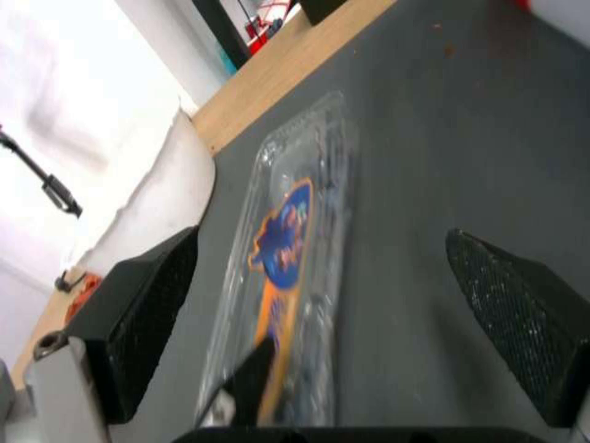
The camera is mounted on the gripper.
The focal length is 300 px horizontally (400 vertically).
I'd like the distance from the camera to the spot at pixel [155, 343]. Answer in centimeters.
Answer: ~8.6 cm
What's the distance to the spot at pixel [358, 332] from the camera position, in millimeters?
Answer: ~183 mm
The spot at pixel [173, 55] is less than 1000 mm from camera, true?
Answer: yep
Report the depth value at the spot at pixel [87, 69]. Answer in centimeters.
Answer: ~62.0 cm
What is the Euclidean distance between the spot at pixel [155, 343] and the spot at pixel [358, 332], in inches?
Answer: ~5.0 in
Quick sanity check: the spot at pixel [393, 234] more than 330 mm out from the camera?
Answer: nope
